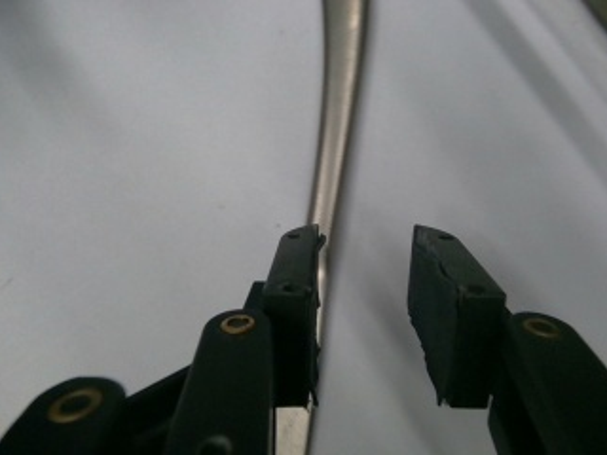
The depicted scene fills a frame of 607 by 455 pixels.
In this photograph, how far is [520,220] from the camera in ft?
0.436

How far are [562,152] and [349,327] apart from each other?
0.092m

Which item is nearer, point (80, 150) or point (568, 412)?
point (568, 412)

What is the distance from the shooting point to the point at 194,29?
0.522ft

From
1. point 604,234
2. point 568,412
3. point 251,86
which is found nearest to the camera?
point 568,412

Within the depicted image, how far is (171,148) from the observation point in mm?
156

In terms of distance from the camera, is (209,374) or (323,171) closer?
(209,374)

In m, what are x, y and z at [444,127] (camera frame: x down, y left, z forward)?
(-0.034, -0.049, 0.140)

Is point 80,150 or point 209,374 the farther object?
point 80,150

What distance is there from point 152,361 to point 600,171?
0.166 metres

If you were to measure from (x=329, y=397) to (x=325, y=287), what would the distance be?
0.036 metres

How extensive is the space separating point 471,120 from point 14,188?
0.174m

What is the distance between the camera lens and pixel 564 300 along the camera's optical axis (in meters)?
0.128

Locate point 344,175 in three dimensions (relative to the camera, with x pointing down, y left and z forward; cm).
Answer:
(-1.8, -1.4, 14.3)

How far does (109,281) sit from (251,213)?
5.9 centimetres

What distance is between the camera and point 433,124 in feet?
0.462

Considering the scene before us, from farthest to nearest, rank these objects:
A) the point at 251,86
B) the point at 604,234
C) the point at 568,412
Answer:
the point at 251,86 → the point at 604,234 → the point at 568,412

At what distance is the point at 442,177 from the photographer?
13.9cm

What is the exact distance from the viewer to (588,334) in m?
0.126

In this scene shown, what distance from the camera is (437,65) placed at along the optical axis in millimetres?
143

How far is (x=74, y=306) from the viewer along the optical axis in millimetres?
157

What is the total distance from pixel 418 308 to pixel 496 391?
0.094 feet

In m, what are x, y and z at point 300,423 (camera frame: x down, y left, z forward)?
(0.065, 0.001, 0.137)
